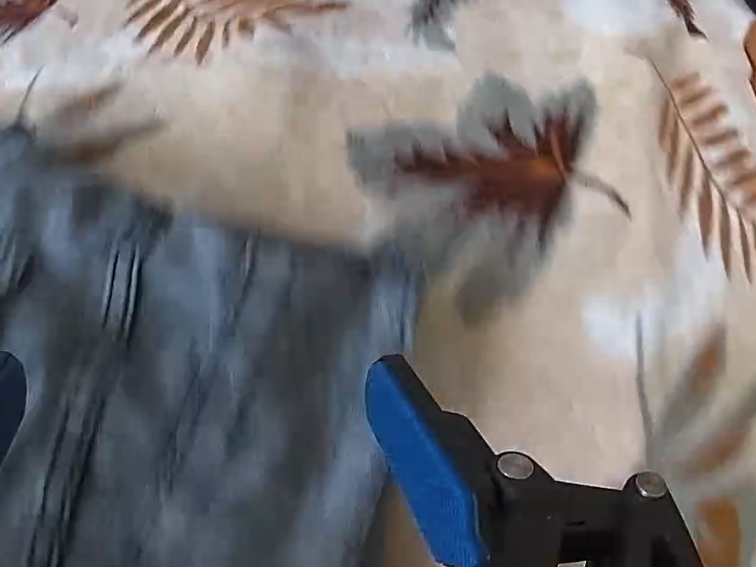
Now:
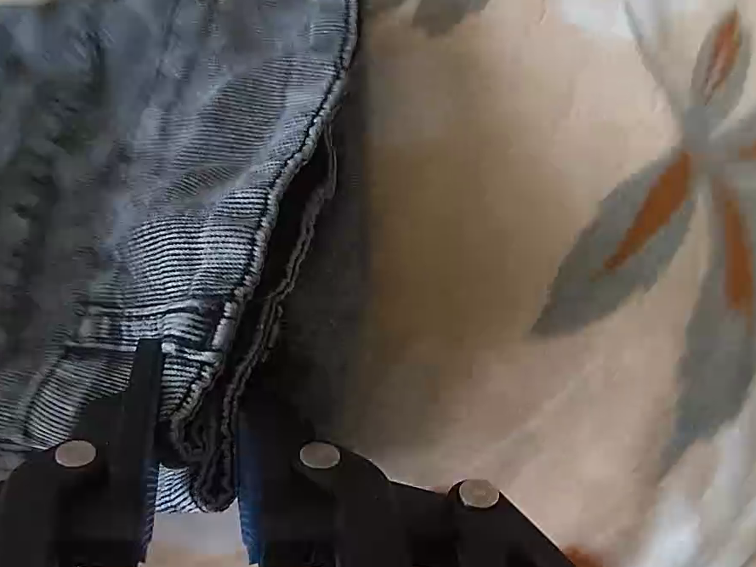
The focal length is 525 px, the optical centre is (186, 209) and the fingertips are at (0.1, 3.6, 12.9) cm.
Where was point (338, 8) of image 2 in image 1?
[394, 345]
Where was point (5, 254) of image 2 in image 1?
[35, 512]
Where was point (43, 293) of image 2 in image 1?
out of view
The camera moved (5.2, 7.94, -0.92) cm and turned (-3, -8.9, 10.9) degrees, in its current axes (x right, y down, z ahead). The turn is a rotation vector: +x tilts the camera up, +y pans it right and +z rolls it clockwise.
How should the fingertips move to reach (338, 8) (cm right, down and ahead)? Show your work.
Same point in image 1: (394, 345)
Lens distortion: too large to triangulate
Estimated depth ~ 16.4 cm
Right of the camera ~ 5.1 cm
Down from the camera ~ -6.8 cm
From the fingertips = (right, down, depth) - fingertips = (5.1, -6.8, 16.4) - (0.1, 3.6, 12.9) = (5.0, -10.4, 3.5) cm
Is that point where the fingertips would close? no
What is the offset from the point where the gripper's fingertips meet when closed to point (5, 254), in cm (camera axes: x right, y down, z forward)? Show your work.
Same point in image 1: (35, 512)
Lens distortion: too large to triangulate
Estimated depth ~ 15.7 cm
Right of the camera ~ -5.7 cm
Down from the camera ~ 1.4 cm
From the fingertips = (right, down, depth) - fingertips = (-5.7, 1.4, 15.7) - (0.1, 3.6, 12.9) = (-5.8, -2.2, 2.8) cm
Is that point where the fingertips would close? no
